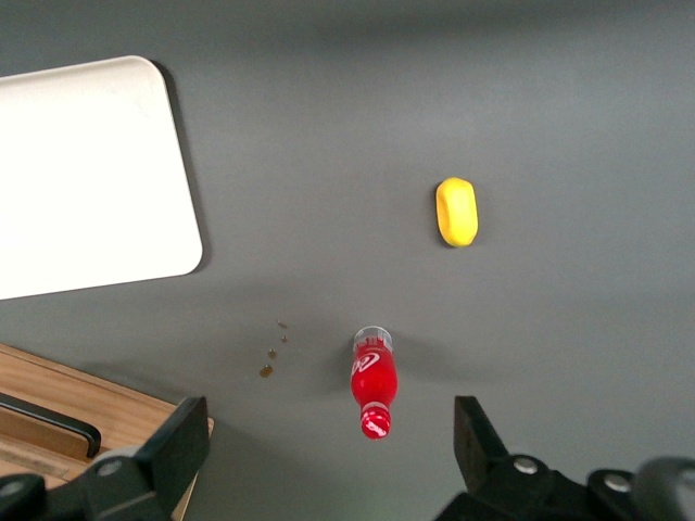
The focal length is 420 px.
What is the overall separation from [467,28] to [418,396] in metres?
0.470

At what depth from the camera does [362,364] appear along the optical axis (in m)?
0.462

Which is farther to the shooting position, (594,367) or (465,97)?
(594,367)

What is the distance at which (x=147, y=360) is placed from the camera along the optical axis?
580 mm

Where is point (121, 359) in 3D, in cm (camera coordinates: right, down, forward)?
(-32.4, 13.9, 58.0)

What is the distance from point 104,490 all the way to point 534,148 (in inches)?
20.83

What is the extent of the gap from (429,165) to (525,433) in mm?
403

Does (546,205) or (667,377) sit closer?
(546,205)

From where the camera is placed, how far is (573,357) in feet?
1.852

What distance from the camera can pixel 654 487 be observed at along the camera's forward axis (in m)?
0.135

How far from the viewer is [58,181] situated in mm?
521

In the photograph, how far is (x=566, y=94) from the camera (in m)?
0.488

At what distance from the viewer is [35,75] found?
492 mm

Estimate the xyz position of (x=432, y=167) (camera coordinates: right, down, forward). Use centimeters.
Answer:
(9.7, -11.4, 51.0)

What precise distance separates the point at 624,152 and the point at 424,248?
26.7 cm

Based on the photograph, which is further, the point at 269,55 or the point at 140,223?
the point at 140,223

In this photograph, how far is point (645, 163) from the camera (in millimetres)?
504

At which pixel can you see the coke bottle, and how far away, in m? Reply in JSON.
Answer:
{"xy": [373, 381], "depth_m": 0.432}
